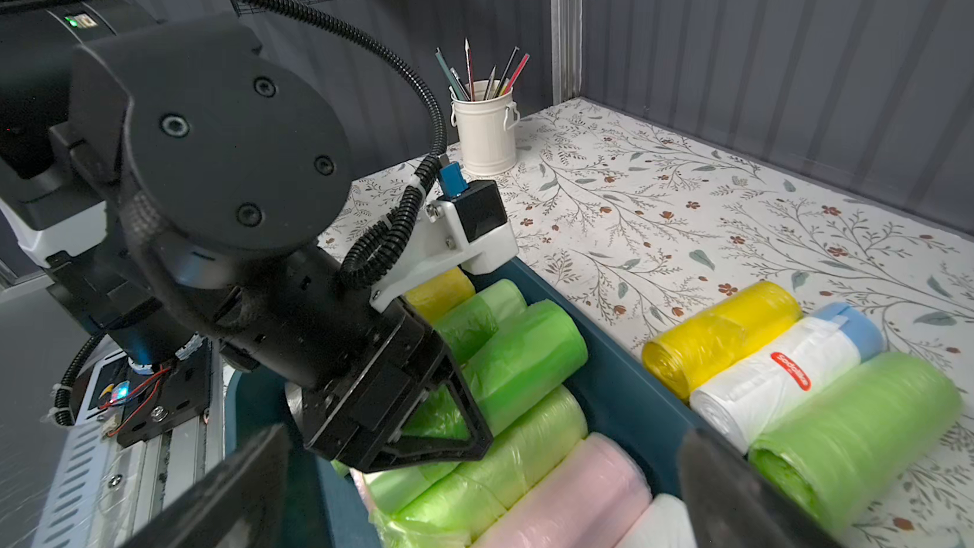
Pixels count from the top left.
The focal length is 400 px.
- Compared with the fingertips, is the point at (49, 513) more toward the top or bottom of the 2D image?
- The point at (49, 513) is nearer the bottom of the 2D image than the fingertips.
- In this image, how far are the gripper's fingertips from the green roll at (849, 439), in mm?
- 265 mm in a straight line.
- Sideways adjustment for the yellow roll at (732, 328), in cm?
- Looks like 19.2 cm right.
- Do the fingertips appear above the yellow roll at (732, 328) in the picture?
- No.
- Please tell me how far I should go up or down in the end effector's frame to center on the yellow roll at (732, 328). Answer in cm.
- It's 11.8 cm down in the gripper's frame.
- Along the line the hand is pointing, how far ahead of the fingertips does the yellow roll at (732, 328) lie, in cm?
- Around 18.3 cm to go.
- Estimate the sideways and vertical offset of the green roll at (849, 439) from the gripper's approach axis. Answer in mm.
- Go 215 mm right and 122 mm down.
